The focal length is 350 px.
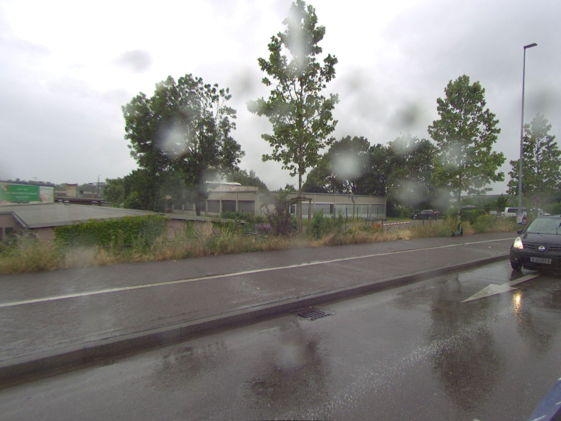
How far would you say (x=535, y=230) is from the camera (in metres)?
8.28

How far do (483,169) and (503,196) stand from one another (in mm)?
59752

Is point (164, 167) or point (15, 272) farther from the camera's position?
point (164, 167)

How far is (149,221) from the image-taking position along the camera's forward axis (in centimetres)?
1933

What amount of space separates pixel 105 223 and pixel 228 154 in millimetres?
20555

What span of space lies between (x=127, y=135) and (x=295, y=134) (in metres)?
26.9

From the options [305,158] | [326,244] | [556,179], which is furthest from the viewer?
[556,179]

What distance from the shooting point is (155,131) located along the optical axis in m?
32.9

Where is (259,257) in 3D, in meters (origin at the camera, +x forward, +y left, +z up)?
(8.74, 0.52, -1.13)

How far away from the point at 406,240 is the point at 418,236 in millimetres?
2386

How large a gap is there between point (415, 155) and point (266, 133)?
55.5m

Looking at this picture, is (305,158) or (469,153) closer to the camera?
(305,158)

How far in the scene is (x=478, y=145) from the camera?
729 inches

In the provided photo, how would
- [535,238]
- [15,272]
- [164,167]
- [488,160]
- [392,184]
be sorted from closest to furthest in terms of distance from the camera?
[15,272] → [535,238] → [488,160] → [164,167] → [392,184]

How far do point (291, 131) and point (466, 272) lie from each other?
21.1ft

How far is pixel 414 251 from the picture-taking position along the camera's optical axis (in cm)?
1094

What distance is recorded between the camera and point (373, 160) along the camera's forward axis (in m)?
70.8

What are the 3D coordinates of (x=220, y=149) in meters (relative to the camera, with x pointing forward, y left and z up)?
(36.44, 6.26, 6.07)

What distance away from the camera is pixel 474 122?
19338mm

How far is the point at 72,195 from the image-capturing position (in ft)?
188

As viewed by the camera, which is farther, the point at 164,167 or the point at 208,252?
the point at 164,167

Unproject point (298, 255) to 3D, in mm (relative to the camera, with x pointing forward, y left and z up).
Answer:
(9363, -498, -1156)

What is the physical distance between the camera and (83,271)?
6.70 m
